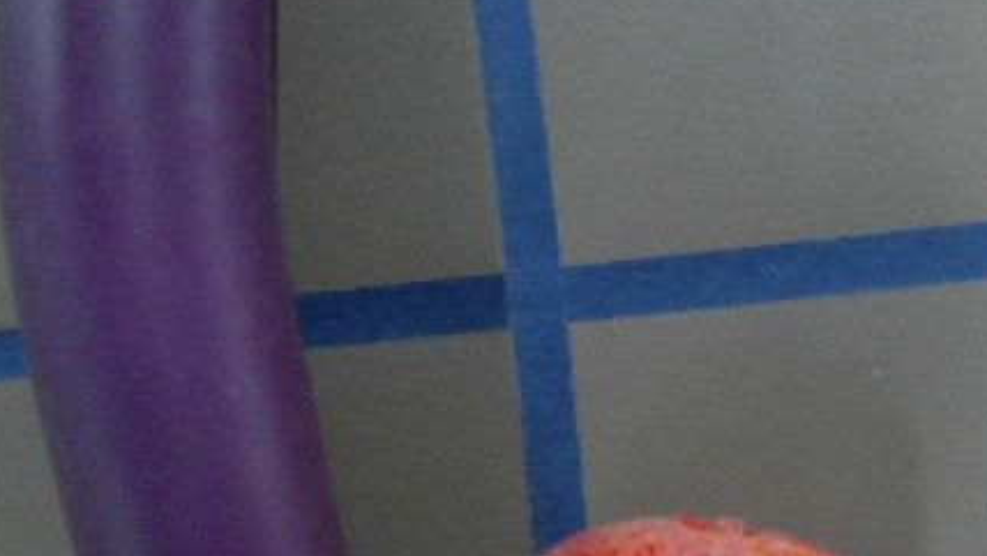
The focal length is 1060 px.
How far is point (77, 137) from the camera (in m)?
0.155
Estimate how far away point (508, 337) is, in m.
0.188
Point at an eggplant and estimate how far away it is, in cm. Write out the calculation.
Location: (155, 326)
Edges: (24, 325), (289, 288)
Size in pixels = √((289 - 24)² + (325 - 288)²) = 268 px
Physical size ≈ 3.9 cm
Distance from the camera = focal length × physical size / size in pixels = 1060 × 3.9 / 268 = 15.4 cm
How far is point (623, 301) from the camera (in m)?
0.187
